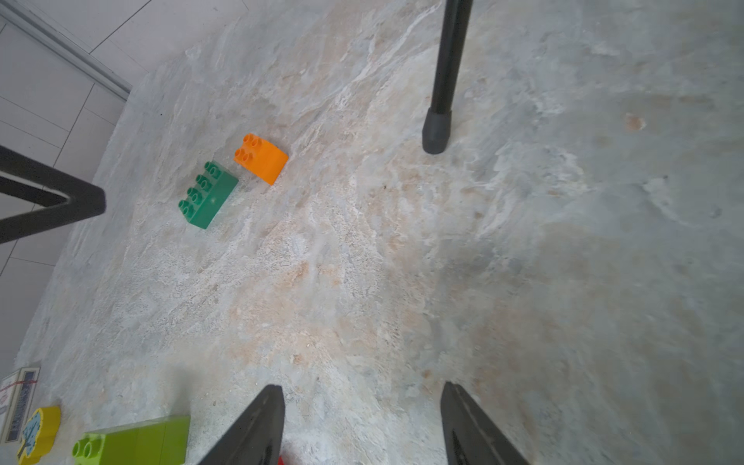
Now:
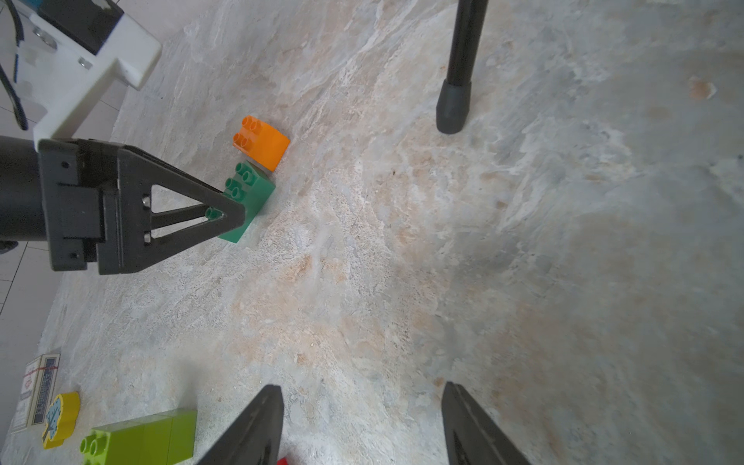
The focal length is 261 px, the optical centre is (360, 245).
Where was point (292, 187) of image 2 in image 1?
[290, 199]
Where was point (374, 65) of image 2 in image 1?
[367, 92]
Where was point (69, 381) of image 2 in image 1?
[50, 395]
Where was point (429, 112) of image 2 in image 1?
[416, 135]
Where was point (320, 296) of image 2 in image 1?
[316, 299]
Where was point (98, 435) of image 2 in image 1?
[91, 438]
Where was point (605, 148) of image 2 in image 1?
[563, 169]
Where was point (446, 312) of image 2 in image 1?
[432, 311]
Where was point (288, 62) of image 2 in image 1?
[288, 87]
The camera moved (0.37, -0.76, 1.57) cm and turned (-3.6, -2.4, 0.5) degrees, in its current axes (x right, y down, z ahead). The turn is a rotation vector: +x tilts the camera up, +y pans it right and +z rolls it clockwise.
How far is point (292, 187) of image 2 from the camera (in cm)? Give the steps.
In image 1: (290, 199)
Lens distortion: small
With the camera's turn undone = (290, 199) rotated by (3.6, 2.4, -0.5) degrees = (300, 183)
Parallax in x = 300 − 292 = 8 px, too small to triangulate
Depth ≈ 22.8 cm
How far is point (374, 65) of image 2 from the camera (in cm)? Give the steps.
In image 1: (367, 92)
Lens distortion: small, but non-square pixels can throw off triangulation
Depth ≈ 21.4 cm
